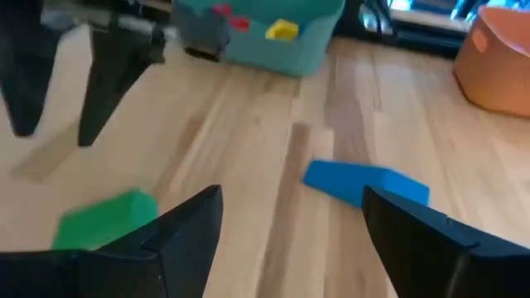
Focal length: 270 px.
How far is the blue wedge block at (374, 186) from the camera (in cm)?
21.4
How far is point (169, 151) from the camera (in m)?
0.242
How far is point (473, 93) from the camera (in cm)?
34.3
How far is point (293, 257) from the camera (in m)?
0.190
